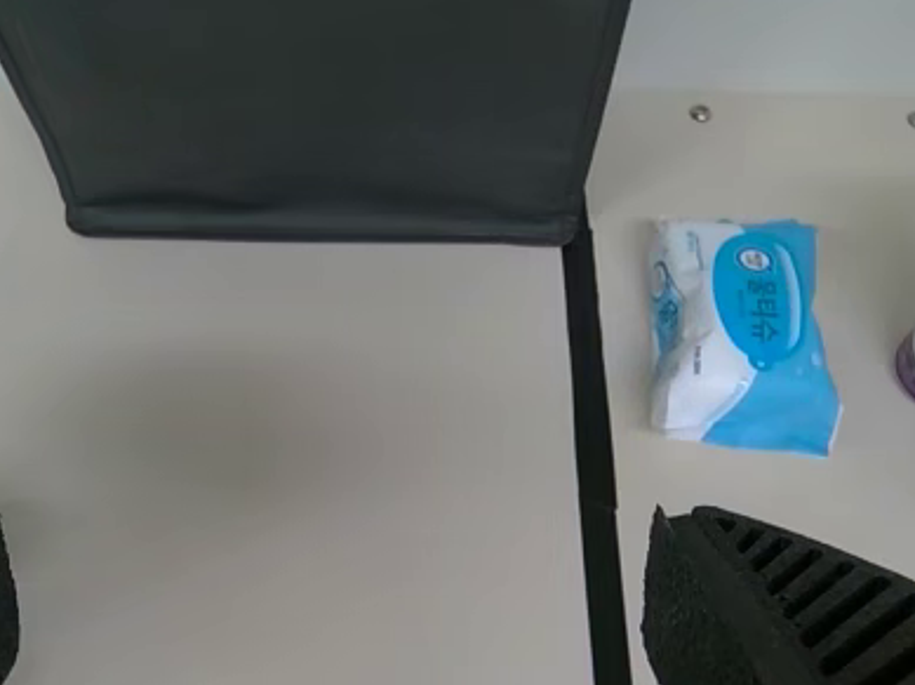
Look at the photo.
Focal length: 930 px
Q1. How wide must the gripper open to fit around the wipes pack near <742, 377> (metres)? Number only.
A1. 0.082

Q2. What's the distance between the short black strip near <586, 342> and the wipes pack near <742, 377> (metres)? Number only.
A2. 0.096

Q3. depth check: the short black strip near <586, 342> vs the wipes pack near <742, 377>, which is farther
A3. short black strip

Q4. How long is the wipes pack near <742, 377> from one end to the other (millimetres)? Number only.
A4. 119

